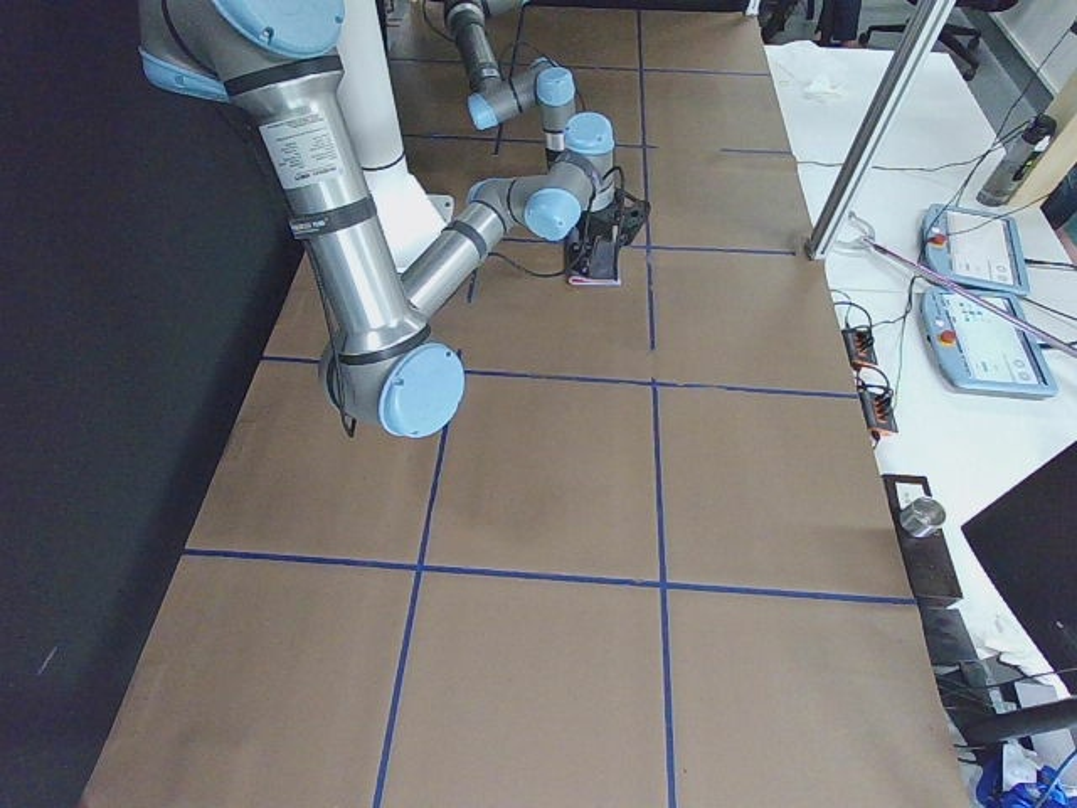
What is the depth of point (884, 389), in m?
1.290
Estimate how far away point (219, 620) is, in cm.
97.4
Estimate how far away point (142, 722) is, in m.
0.892
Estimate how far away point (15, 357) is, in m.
0.763
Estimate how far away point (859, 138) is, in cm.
121.5
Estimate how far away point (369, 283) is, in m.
0.688
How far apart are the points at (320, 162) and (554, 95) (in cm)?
79.6
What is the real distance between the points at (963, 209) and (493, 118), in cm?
129.0
